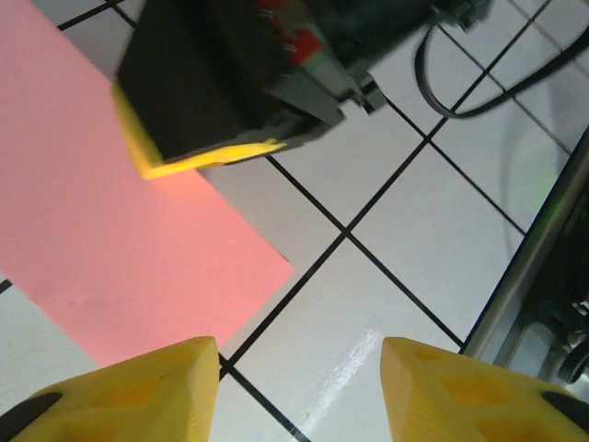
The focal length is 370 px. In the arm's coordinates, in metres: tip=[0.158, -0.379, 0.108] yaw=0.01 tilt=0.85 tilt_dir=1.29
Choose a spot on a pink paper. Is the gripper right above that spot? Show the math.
Pink paper: at (140, 266)
Where the gripper would land: (236, 354)
Error right in the picture ≈ -0.050 m
Error up in the picture ≈ 0.041 m
Picture right, in the arm's axes = (cos(yaw), sin(yaw)) = (cos(0.01), sin(0.01)) = (1.000, 0.010)
Picture up, in the arm's axes = (-sin(yaw), cos(yaw)) = (-0.010, 1.000)
Move = error right · picture right + error up · picture up = -0.050 · (1.000, 0.010) + 0.041 · (-0.010, 1.000) = (-0.050, 0.041) m
New position = tip + move = (0.158, -0.379) + (-0.050, 0.041) = (0.108, -0.338) m
Distance to move = √((-0.050)² + 0.041²) = 0.065 m
Lined up (within 0.02 m)? 0.065 ≥ 0.02, so no
